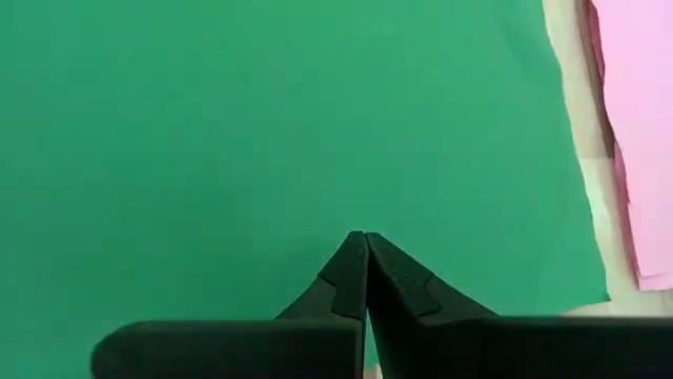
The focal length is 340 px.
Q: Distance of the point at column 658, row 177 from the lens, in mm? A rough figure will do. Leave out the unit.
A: 207
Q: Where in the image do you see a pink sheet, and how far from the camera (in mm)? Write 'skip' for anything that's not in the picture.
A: column 636, row 137, 206 mm
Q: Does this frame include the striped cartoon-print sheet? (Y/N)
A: N
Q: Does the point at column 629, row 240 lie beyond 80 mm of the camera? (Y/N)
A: Y
